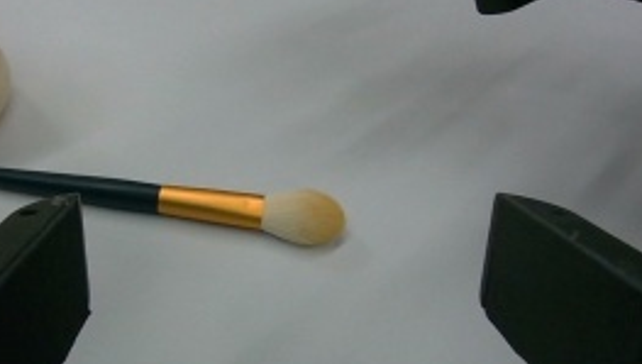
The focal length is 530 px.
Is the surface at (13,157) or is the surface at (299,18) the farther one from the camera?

surface at (299,18)

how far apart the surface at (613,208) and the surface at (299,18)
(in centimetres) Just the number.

23.0

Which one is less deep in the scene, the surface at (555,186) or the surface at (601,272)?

surface at (601,272)

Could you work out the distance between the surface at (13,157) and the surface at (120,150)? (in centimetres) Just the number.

5.1

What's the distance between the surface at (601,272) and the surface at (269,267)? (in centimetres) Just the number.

15.6

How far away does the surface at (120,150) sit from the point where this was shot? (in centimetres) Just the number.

25.4

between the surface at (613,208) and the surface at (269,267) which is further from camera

surface at (613,208)

